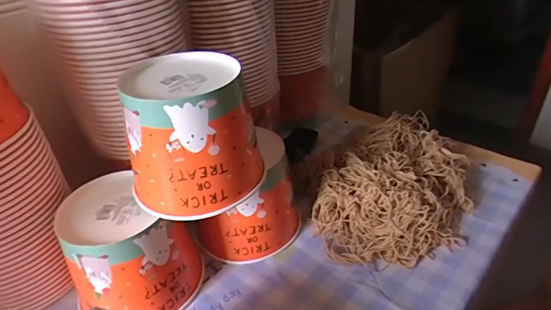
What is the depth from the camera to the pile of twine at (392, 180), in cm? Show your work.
Edges: (312, 206), (474, 206)
True size across the line of sight ≈ 25.4 cm
Size in pixels = 474 − 312 = 162 px
Focal length ≈ 390 px
Depth = focal length × true size ÷ size in pixels = 390 × 25.4 ÷ 162 = 61.1 cm
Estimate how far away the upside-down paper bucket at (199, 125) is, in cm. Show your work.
Edges: (181, 51), (207, 218)
True size across the line of sight ≈ 19.3 cm
Size in pixels = √((207 − 181)² + (218 − 51)²) = 169 px
Depth = focal length × true size ÷ size in pixels = 390 × 19.3 ÷ 169 = 44.5 cm
